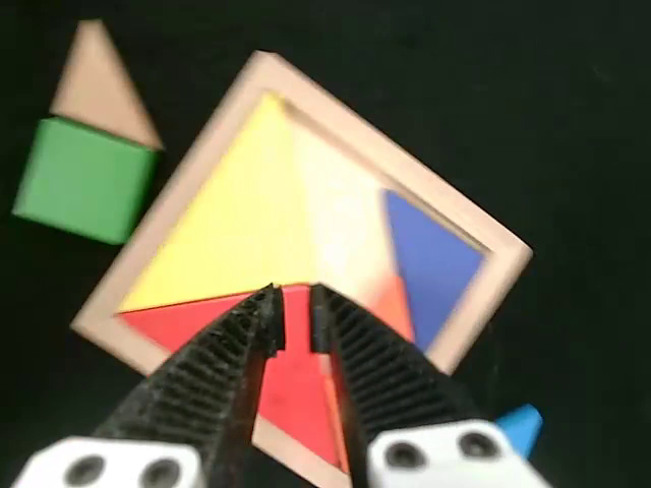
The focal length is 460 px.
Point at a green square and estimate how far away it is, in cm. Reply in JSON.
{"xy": [86, 175], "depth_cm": 16.2}
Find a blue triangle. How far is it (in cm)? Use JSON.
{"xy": [437, 261], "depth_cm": 18.0}
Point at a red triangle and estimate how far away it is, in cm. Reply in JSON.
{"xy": [292, 397], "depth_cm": 17.2}
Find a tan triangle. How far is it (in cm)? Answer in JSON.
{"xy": [96, 96], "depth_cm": 16.8}
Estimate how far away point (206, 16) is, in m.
0.173
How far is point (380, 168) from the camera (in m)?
0.177
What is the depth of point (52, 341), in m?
0.168
